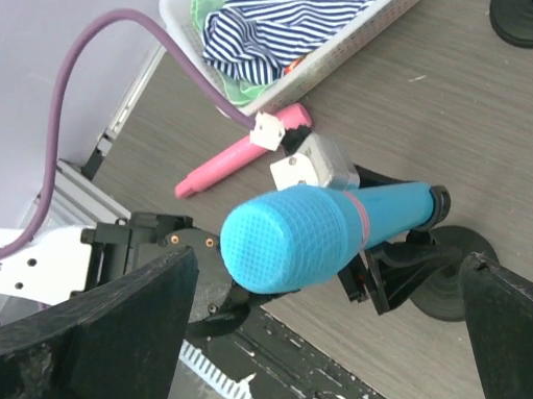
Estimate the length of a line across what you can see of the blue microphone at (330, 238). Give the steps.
Real span ≈ 4.1 cm
Endpoints: (316, 187), (339, 269)
Span in the image = √((339 − 316)² + (269 − 187)²) = 85 px
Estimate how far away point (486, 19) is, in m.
0.584
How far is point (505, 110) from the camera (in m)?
0.553
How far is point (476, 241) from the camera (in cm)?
52.9
